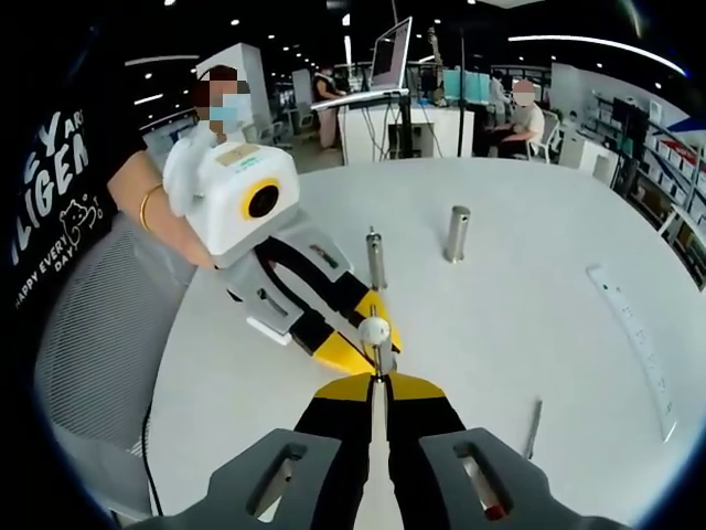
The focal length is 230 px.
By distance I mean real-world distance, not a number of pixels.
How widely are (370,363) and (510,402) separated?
122 mm

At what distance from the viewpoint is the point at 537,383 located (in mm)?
145

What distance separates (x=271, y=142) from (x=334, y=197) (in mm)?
4206

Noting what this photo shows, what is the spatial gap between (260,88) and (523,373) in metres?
4.899

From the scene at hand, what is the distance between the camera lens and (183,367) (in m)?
0.180

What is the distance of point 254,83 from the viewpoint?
277.3 cm

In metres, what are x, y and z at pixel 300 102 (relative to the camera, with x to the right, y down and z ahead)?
(-1.347, -3.353, 3.667)

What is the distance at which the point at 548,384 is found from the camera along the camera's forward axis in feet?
0.463

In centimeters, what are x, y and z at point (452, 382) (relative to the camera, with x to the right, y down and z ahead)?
(6.8, 9.0, 16.4)

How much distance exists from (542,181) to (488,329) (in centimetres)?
49.6

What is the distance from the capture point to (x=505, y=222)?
0.315 m

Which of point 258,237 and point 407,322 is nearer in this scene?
point 258,237

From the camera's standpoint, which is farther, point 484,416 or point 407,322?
point 407,322

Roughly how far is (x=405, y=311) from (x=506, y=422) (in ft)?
0.458

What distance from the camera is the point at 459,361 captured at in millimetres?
176

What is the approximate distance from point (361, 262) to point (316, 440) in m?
0.229

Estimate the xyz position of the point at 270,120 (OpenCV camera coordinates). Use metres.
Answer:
(-1.827, -2.801, 3.481)

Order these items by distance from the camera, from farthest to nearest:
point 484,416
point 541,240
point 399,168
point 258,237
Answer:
point 399,168
point 541,240
point 484,416
point 258,237

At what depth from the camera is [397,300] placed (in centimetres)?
23.0

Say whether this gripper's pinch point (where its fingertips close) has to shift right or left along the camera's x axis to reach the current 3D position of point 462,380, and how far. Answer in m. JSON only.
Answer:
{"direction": "right", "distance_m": 0.072}

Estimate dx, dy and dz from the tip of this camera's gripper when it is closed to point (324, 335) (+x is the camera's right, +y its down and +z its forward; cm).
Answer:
(-3.1, -2.1, 1.7)

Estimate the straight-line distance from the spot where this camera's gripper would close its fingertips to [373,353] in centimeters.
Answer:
1.4

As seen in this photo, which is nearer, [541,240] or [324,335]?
[324,335]

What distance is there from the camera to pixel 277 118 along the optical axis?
3.648m

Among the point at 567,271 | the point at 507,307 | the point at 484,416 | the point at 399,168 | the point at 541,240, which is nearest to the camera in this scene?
the point at 484,416

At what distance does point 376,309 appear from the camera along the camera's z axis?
0.165 metres

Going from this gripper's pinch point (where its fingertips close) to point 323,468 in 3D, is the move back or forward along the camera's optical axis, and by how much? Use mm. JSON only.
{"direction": "back", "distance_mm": 83}
